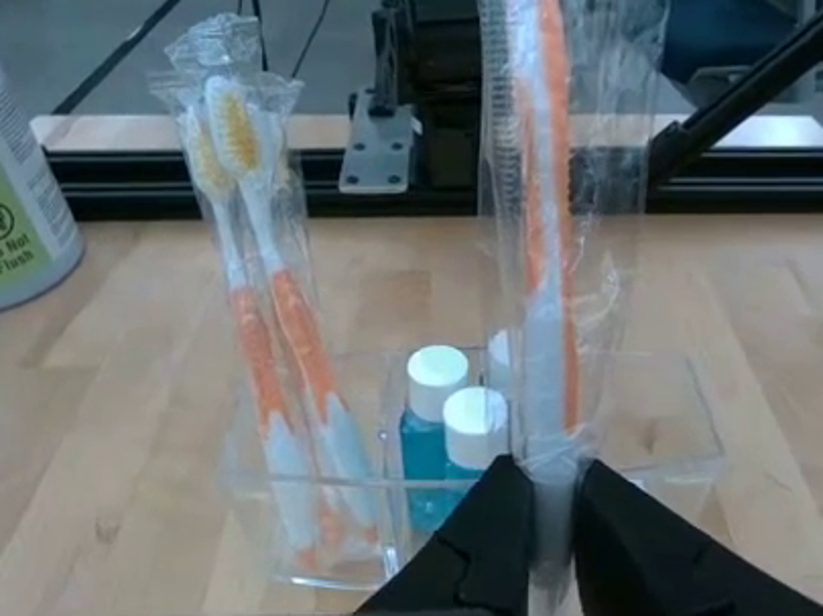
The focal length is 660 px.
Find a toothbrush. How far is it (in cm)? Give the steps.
Pixel: (307, 511)
Edge pixels: (198, 114), (318, 555)
Apparent span = √((318 - 198)² + (555 - 114)²) = 457 px
Real span ≈ 17.4 cm
Distance = focal length · real span / apparent span = 660 · 17.4 / 457 = 25.1 cm
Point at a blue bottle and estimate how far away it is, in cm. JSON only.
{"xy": [437, 362], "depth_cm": 24.3}
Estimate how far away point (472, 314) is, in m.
0.415
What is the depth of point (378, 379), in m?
0.371
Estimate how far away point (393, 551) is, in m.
0.275
